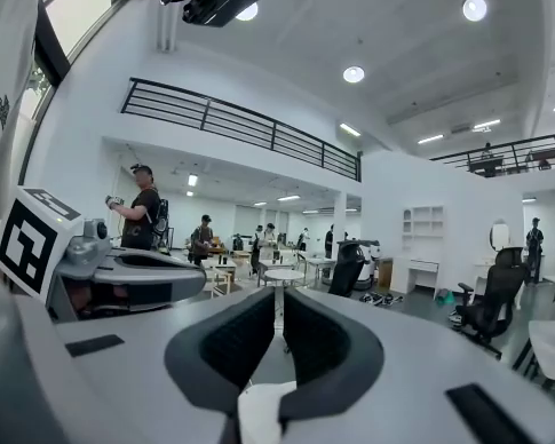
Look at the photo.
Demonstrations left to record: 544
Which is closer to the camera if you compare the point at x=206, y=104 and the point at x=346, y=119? the point at x=206, y=104
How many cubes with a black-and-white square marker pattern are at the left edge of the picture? One cube.
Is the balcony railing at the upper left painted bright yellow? No, that railing is black.
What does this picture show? It shows a large white-walled room with railed balconies, where several people stand among tables and chairs, seen past a dark gripper in the foreground.
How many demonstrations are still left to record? 544 demonstrations
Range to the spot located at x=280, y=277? 2.00 meters
